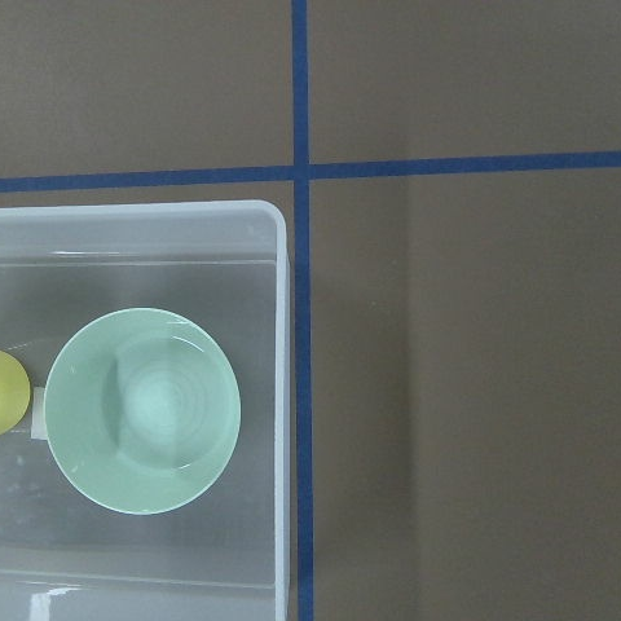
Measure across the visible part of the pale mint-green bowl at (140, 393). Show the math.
Physical span ~ 12.2 cm
Opposite edges: (142, 308), (142, 514)
Span in pixels = 514 - 308 = 206 px
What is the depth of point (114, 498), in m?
0.362
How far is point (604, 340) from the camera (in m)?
0.366
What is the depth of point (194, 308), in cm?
40.2
